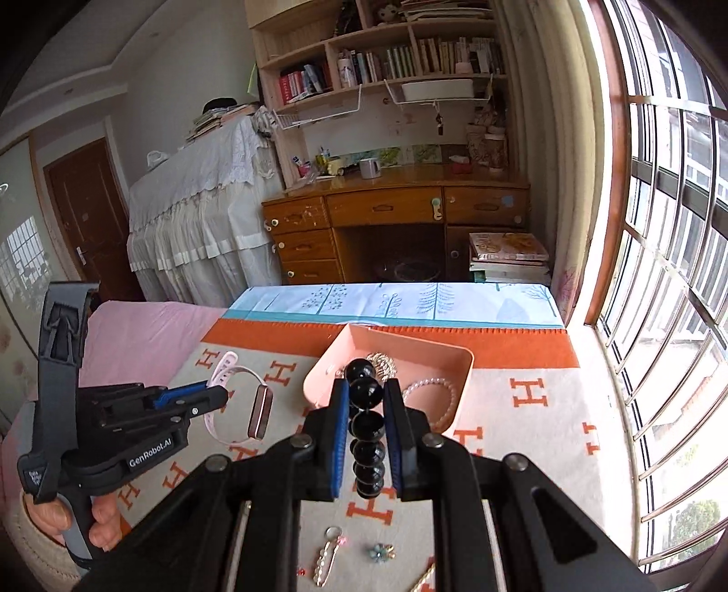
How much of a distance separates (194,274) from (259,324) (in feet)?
4.210

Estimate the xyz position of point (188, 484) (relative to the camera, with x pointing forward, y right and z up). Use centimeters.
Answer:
(5.0, -4.5, -4.3)

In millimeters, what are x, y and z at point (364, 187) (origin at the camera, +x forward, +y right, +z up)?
(1038, -3, 506)

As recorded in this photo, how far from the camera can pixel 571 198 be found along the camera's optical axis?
1.587 feet

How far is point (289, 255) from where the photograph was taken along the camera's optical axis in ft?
4.431

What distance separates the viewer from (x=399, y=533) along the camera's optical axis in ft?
0.653

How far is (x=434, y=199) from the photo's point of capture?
0.981m

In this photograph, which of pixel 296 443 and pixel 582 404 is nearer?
pixel 296 443

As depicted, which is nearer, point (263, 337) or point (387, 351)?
point (387, 351)

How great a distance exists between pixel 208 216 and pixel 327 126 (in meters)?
0.842

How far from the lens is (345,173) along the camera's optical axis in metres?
1.363

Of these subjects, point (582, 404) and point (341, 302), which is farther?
point (341, 302)

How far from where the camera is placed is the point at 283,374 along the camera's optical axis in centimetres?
39.6

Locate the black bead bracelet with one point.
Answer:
[366, 423]

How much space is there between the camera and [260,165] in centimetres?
124.2

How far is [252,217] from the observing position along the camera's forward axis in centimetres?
129.0

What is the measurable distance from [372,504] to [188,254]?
65.58 inches

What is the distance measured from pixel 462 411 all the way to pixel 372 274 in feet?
4.221
